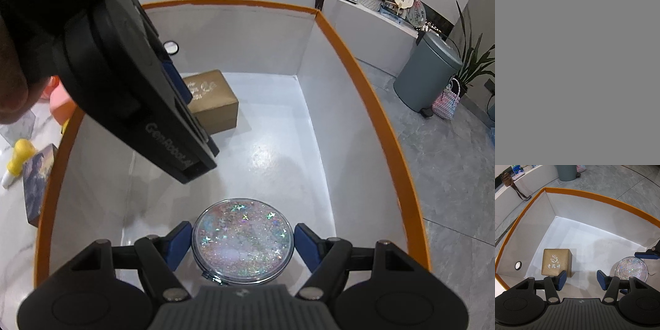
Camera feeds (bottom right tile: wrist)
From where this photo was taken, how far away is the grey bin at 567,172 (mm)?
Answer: 869 millimetres.
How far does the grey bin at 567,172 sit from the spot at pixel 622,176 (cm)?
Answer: 79.2 centimetres.
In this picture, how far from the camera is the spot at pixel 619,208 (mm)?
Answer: 154 millimetres.
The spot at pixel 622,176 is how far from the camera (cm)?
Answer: 97.4 centimetres.
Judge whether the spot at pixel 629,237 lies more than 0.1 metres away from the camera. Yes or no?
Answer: Yes.
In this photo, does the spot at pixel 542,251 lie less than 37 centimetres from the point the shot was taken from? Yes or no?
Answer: Yes.
